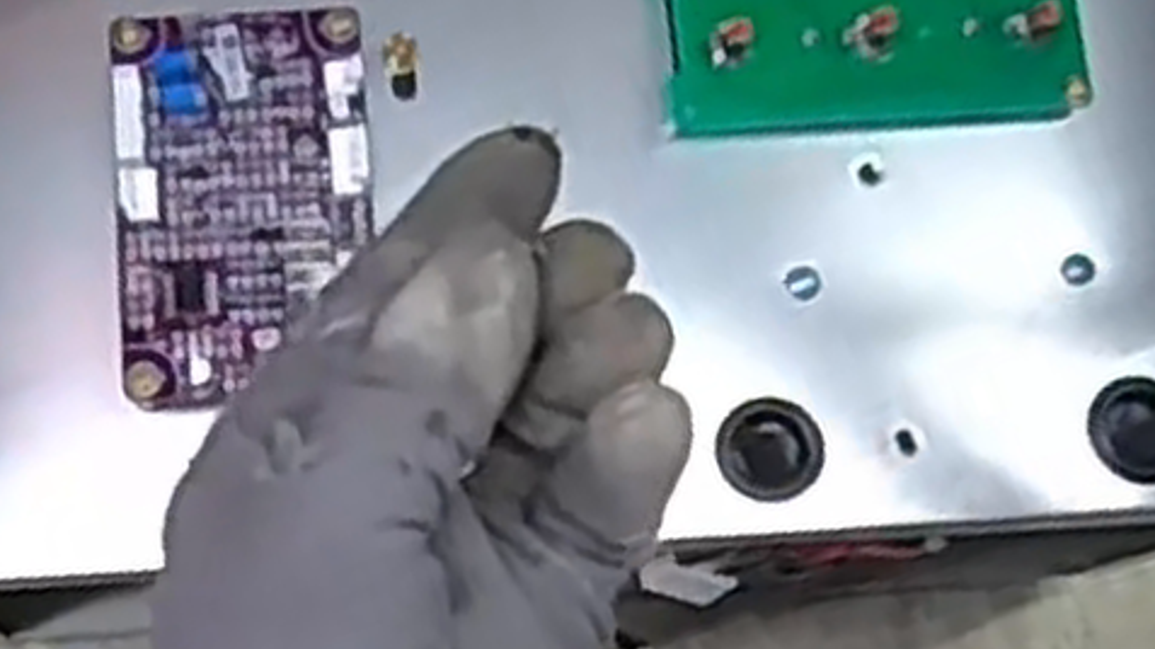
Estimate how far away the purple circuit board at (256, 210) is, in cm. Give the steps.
Edges: (202, 15), (218, 407)
Physical size ≈ 9.1 cm
Size in the image = √((218 - 202)² + (407 - 15)²) = 392 px
Focal length ≈ 1850 px
Distance from the camera = focal length · physical size / size in the image = 1850 · 9.1 / 392 = 42.9 cm
